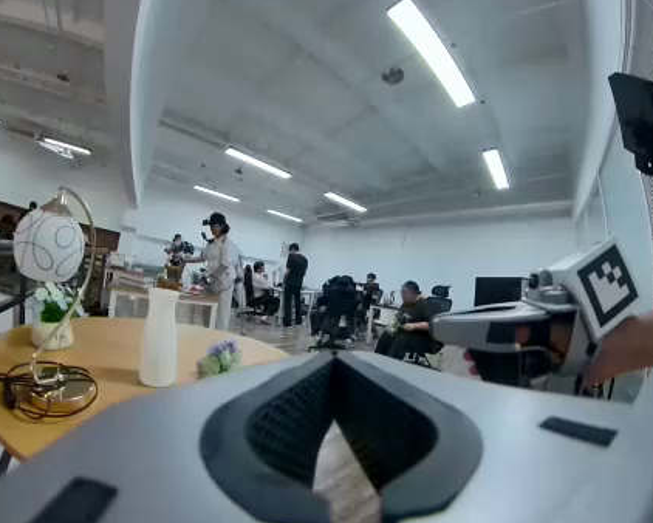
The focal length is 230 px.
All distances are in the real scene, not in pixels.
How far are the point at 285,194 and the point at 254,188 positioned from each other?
0.793 m

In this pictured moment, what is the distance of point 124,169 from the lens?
2.340 metres

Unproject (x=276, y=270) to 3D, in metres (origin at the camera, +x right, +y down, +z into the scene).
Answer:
(-1.221, 0.215, 5.615)

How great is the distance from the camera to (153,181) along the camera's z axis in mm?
4774

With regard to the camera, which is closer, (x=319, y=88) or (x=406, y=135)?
(x=319, y=88)

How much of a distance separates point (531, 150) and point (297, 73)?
150.22 inches

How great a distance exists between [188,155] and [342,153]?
3235 millimetres

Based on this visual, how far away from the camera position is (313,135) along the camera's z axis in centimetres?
357.0

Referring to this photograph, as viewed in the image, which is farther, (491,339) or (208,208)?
(208,208)

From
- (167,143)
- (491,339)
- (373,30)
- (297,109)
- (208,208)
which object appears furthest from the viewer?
(208,208)

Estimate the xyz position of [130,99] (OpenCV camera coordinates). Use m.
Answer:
(-1.430, -1.139, 1.163)

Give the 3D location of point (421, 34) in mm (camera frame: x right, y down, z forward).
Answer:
(602, -1413, 1020)

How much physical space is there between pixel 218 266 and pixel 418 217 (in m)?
3.892

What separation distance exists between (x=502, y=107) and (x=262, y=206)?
17.077ft

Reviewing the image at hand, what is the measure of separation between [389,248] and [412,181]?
155.0 cm

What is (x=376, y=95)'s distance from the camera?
2537 millimetres

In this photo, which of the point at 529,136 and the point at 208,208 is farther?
the point at 208,208

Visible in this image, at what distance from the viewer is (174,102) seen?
2.721 m

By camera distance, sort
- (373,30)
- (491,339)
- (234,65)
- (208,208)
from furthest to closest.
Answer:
(208,208), (234,65), (373,30), (491,339)

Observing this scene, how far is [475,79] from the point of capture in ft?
6.438

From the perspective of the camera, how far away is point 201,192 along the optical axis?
217.62 inches

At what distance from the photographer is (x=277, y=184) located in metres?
5.327

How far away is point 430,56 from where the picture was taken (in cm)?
116.5
